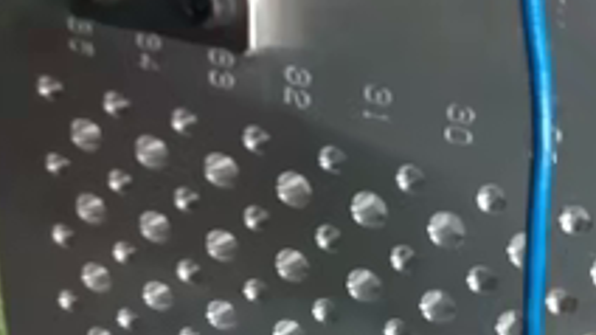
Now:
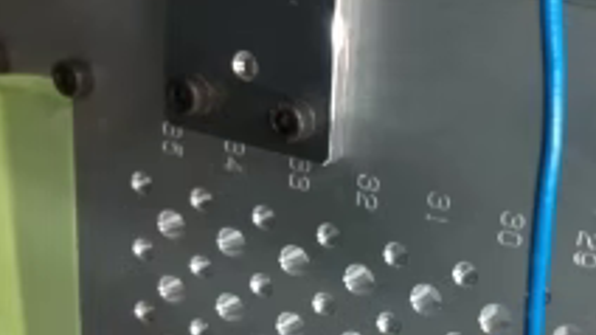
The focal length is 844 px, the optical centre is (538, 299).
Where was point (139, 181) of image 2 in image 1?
[47, 87]
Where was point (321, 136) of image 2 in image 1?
[241, 21]
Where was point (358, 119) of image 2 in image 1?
[282, 0]
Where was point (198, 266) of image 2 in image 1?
[118, 182]
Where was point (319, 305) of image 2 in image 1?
[251, 220]
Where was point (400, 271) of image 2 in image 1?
[339, 179]
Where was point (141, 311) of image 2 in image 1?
[61, 235]
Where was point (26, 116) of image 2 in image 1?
out of view
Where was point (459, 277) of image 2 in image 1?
[404, 183]
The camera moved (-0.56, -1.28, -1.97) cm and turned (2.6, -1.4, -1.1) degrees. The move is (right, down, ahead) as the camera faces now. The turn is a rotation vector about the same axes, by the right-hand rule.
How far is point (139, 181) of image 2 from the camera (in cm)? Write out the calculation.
Match in image 1: (47, 87)
Lens distortion: small
With the camera's turn undone = (47, 87) rotated by (-2.6, 1.4, 1.1) degrees = (83, 121)
Parallax in y = 121 − 181 = -60 px
Pixels from centre = 121 − 299 = -178 px
Depth = (focal length × move down − pixels from centre × move ahead) ÷ parallax = (844 × (-1.28) − (-178) × (-1.97)) ÷ (-60) = (-1080.32 − 350.66) ÷ (-60) = -1430.98 ÷ (-60) = 23.8 cm
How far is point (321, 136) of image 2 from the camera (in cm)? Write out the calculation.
Match in image 1: (241, 21)
Lens distortion: small
With the camera's turn undone = (241, 21) rotated by (-2.6, 1.4, 1.1) degrees = (273, 60)
Parallax in y = 60 − 136 = -76 px
Pixels from centre = 60 − 299 = -239 px
Depth = (focal length × move down − pixels from centre × move ahead) ÷ parallax = (844 × (-1.28) − (-239) × (-1.97)) ÷ (-76) = (-1080.32 − 470.83) ÷ (-76) = -1551.15 ÷ (-76) = 20.4 cm
